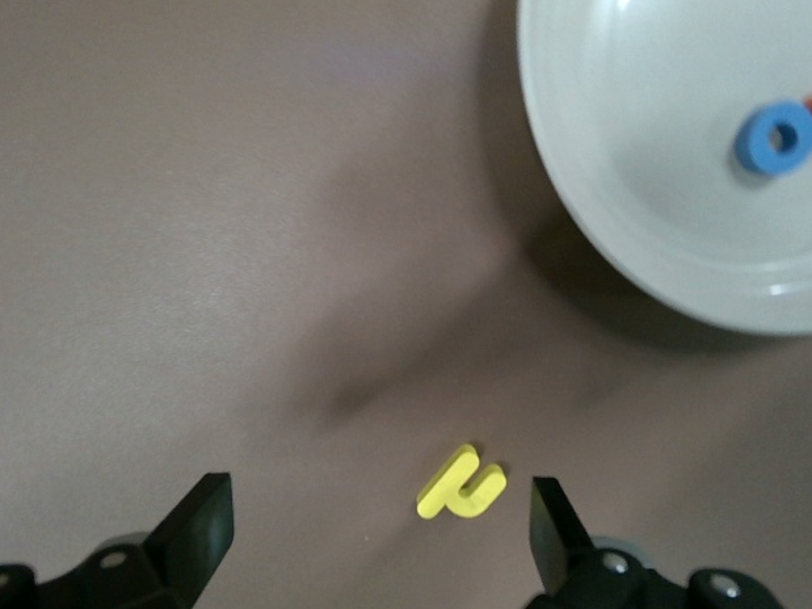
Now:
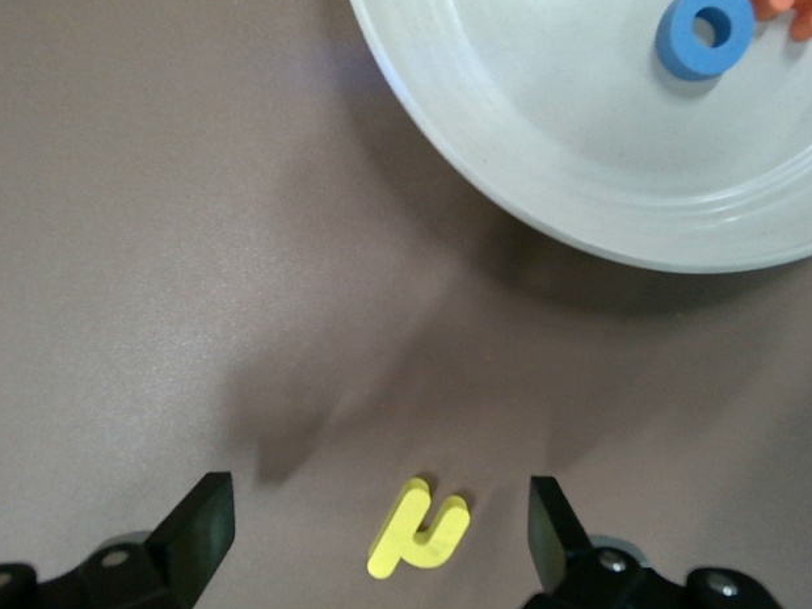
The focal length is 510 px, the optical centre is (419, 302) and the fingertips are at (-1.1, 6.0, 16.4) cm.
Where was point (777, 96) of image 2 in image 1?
out of view
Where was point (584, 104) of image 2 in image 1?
[668, 176]
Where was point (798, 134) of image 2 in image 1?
out of view
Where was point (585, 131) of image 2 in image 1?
[664, 197]
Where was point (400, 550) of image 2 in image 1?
[446, 499]
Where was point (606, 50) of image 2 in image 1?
[694, 137]
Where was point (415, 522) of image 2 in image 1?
[463, 479]
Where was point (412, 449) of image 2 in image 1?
[466, 420]
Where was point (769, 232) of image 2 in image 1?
[790, 307]
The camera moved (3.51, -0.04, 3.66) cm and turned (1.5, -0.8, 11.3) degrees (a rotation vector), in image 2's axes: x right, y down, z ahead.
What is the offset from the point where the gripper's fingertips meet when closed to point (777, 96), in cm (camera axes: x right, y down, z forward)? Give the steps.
Match in image 1: out of view, so can't triangulate
Estimated depth ≈ 15.2 cm
Right of the camera = (x - centre x) * depth / focal length = (777 - 419) * 15.2 / 510 = 10.7 cm
Down from the camera = (y - centre y) * depth / focal length = (96 - 302) * 15.2 / 510 = -6.1 cm
From the fingertips = (right, down, depth) - fingertips = (10.7, -6.1, 15.2) - (-1.1, 6.0, 16.4) = (11.8, -12.1, -1.2) cm
Between the fingers? no
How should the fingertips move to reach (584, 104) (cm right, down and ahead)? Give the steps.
Match in image 1: (668, 176)
Lens distortion: small
Without the rotation = (668, 176) rotated by (-1.5, 0.8, -11.3) degrees = (647, 142)
Parallax in x = 647 - 584 = 63 px
Pixels from centre = 647 - 419 = 228 px
Depth = (focal length * move right - pixels from centre * move ahead) / parallax = (510 * 3.51 - 228 * 3.66) / 63 = (1790.1 - 834.48) / 63 = 955.62 / 63 = 15.2 cm
Right of the camera = (x - centre x) * depth / focal length = (584 - 419) * 15.2 / 510 = 4.9 cm
Down from the camera = (y - centre y) * depth / focal length = (104 - 302) * 15.2 / 510 = -5.9 cm
From the fingertips = (right, down, depth) - fingertips = (4.9, -5.9, 15.2) - (-1.1, 6.0, 16.4) = (6.0, -11.9, -1.2) cm
Between the fingers? no
